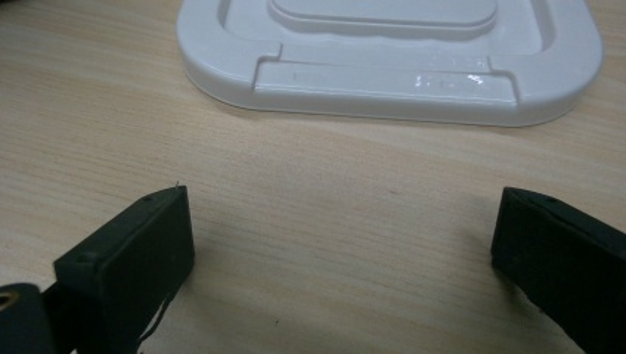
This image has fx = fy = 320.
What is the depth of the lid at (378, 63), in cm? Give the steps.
True size ≈ 15.6 cm
Edges: (183, 63), (601, 63)
Size in pixels = 601 − 183 = 418 px
Depth = focal length × true size ÷ size in pixels = 320 × 15.6 ÷ 418 = 11.9 cm
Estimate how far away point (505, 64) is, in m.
0.12
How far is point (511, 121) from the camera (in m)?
0.12
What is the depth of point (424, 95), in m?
0.11
